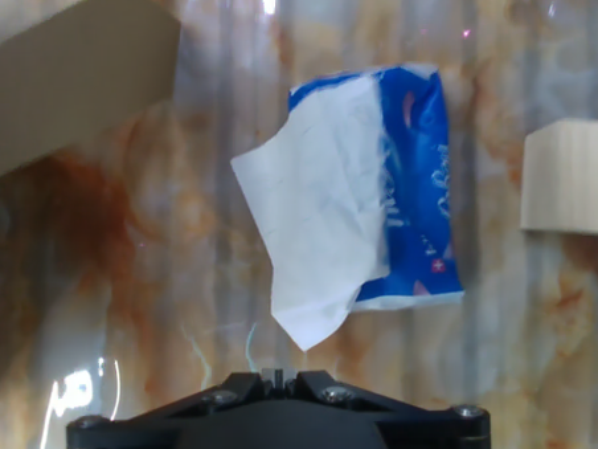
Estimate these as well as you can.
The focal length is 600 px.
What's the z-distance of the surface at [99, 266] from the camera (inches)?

It's roughly 15.3 inches from the lens.

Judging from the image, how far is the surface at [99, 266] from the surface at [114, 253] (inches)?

About 0.5 inches apart.

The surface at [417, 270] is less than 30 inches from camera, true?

Yes.

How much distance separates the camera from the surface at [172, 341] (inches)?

Approximately 15.2 inches.

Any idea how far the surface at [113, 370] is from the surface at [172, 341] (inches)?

About 1.7 inches apart.

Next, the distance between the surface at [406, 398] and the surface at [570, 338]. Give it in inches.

roughly 4.3 inches

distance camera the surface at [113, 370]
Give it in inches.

About 15.2 inches.

